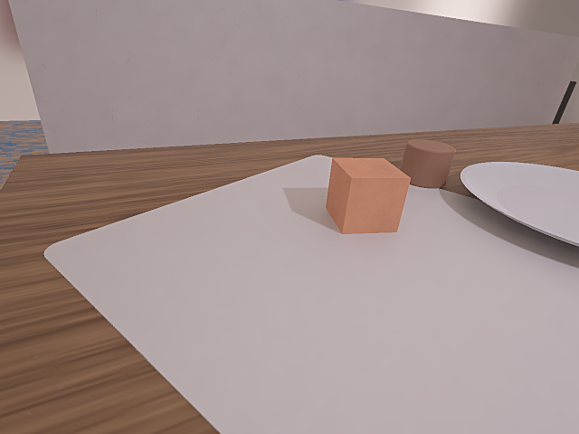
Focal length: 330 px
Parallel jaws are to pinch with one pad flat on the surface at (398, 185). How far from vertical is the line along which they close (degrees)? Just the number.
90
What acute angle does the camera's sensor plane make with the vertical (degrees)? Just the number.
28
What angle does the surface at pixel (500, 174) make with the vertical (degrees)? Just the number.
68
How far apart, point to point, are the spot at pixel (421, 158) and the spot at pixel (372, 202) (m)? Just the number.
0.141
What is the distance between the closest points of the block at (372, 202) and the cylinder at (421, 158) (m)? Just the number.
0.088
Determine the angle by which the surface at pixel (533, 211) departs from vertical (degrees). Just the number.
90
